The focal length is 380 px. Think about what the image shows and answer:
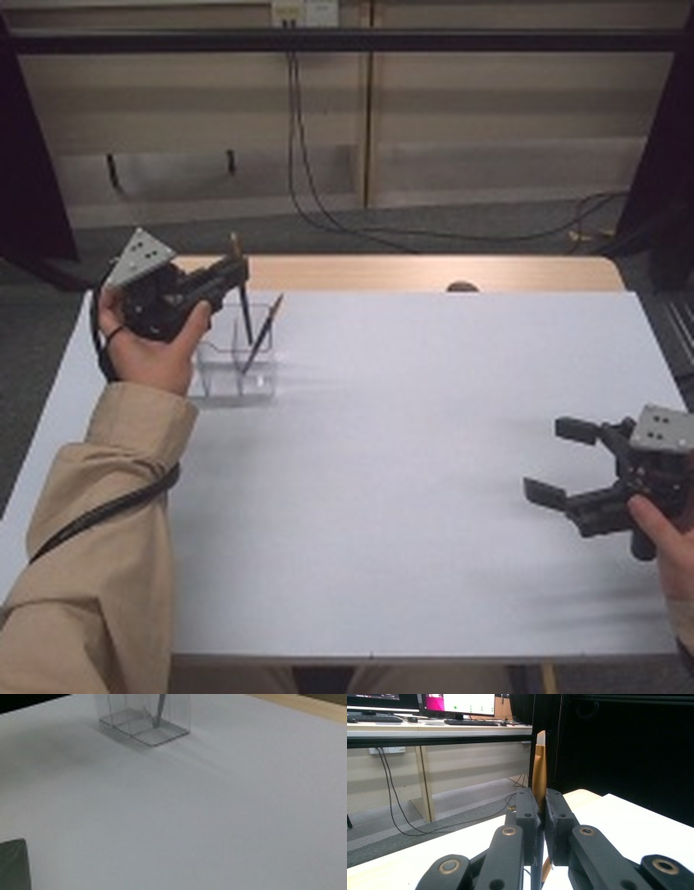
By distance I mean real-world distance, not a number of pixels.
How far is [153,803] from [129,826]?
0.117ft

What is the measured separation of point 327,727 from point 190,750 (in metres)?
0.157

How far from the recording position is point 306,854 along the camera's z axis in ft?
0.850

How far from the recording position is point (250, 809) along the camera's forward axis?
31.1cm

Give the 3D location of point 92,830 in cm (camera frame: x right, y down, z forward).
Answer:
(-6.6, 3.1, 30.2)

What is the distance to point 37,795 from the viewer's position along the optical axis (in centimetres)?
35.6

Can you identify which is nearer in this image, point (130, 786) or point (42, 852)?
point (42, 852)

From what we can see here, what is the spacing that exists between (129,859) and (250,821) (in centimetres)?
9.9

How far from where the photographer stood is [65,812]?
0.327 metres

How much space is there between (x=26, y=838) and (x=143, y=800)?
103mm

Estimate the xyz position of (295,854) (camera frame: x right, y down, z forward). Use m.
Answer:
(0.084, 0.043, 0.260)

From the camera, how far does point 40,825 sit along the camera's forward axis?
0.314 metres

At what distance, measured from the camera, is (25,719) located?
54.5cm

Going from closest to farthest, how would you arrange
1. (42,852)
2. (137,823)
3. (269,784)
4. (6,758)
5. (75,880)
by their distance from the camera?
(75,880)
(42,852)
(137,823)
(269,784)
(6,758)

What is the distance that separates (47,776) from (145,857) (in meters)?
0.175

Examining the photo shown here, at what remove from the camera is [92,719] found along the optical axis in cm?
51.8

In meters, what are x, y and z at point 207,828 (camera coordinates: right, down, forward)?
(0.026, 0.029, 0.293)

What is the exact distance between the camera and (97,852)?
0.277 meters

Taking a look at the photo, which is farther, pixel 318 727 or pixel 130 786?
pixel 318 727

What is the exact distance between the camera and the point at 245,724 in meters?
0.457

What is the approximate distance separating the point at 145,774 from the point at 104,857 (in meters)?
0.124

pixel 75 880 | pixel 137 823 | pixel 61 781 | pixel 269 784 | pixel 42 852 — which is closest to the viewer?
pixel 75 880

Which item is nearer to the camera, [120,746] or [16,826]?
[16,826]
